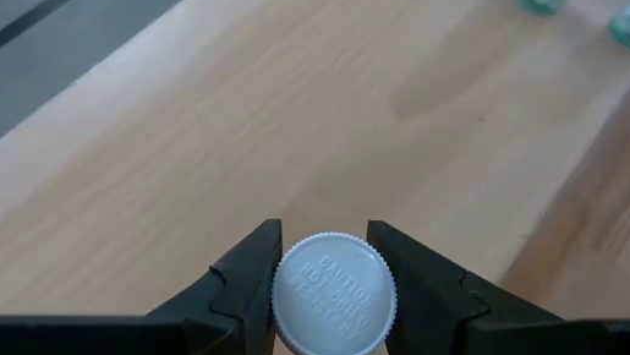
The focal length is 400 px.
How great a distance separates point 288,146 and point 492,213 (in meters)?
0.084

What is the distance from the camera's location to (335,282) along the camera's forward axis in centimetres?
8.2

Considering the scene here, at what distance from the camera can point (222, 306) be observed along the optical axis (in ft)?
0.198

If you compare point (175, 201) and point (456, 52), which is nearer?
point (175, 201)

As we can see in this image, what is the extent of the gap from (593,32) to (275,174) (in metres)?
0.169

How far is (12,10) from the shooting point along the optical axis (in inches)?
46.97

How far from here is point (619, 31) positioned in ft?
0.639

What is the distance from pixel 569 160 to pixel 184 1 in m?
0.190

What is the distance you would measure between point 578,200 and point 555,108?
0.597 ft

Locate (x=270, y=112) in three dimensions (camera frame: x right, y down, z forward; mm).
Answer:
(-19, -28, 169)

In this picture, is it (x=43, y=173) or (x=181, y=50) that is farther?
(x=181, y=50)

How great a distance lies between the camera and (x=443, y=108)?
17.5cm

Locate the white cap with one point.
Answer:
[333, 298]

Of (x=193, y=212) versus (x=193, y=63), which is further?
(x=193, y=63)

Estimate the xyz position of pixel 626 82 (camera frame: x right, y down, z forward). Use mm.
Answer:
(141, -43, 184)

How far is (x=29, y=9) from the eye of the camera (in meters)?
1.194

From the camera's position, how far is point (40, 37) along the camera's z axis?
1177mm

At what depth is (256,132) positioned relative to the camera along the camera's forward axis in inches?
6.47
